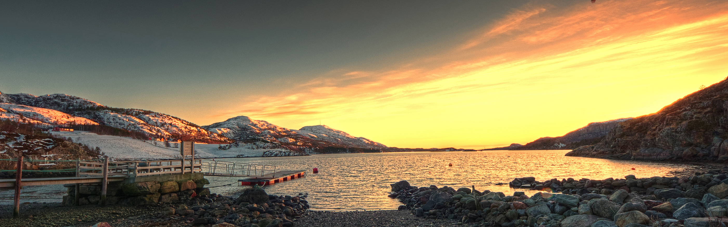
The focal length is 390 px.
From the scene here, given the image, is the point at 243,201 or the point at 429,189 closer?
the point at 243,201

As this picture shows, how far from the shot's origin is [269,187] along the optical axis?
142 feet

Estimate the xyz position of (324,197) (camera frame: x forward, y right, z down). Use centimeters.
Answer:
(3271, -330, 704)

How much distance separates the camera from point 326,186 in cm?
4260

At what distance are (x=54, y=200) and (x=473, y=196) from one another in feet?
97.3

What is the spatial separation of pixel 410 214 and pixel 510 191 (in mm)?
16025

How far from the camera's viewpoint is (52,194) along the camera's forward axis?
3268cm

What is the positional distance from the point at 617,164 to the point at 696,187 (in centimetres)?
5272

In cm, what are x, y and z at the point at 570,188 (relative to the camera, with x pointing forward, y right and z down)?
(3329, 1761, 637)

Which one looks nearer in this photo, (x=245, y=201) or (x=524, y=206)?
(x=524, y=206)

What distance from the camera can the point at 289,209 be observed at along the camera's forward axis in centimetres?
2248

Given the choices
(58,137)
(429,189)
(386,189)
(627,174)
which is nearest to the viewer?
(429,189)

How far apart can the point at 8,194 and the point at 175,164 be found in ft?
53.0

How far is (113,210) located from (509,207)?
2145cm

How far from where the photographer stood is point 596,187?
106 ft

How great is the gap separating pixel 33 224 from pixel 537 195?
83.1 ft

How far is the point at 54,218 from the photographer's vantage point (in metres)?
19.5

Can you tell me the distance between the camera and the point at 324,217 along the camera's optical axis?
21719 millimetres

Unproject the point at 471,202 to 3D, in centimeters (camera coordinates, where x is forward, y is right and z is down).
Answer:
(2120, 583, 481)

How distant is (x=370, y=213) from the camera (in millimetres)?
23286

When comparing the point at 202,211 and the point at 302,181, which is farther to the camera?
the point at 302,181

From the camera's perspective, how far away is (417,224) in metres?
18.8

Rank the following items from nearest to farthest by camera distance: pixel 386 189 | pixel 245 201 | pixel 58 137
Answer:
pixel 245 201 < pixel 386 189 < pixel 58 137
